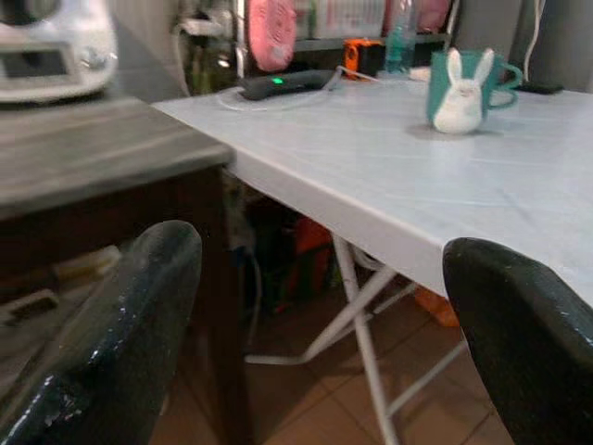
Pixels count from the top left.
Question: If you measured straight from the surface at (454, 140) to the green light seen at (277, 81) with a ruler, what would you get, in cm?
Answer: Around 36.3 cm

Question: Which is closer to where the photo was taken from, the surface at (454, 140) or the green light seen at (277, 81)?
Answer: The surface at (454, 140)

Question: Tell me which of the surface at (573, 257) and the surface at (43, 176) sits nearer to the lens.
Answer: The surface at (573, 257)

